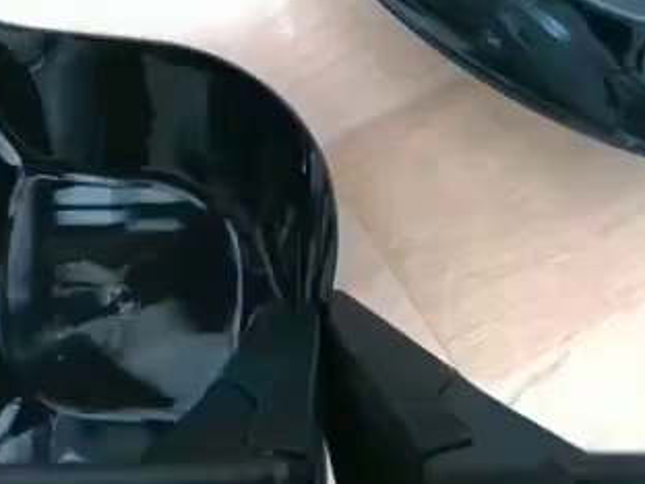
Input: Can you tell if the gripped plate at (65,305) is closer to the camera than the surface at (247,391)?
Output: No
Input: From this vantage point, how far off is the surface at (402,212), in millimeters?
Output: Its depth is about 117 mm.
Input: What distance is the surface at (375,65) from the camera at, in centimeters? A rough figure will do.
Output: 11 cm or so.
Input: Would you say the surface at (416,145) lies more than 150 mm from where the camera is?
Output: No
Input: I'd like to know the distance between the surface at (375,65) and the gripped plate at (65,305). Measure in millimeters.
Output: Estimated: 70 mm.
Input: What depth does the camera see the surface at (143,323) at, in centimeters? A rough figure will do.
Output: Estimated at 12 cm.
